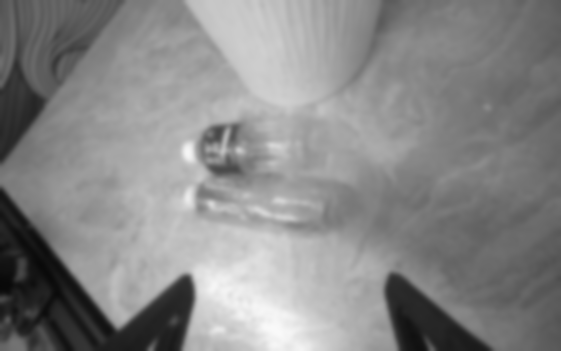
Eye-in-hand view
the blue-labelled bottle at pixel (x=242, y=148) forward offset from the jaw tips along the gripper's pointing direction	15.7 cm
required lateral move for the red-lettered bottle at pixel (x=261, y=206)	left
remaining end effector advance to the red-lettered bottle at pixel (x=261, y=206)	11.7 cm
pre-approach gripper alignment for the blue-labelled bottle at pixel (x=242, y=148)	5.0 cm left / 0.7 cm up
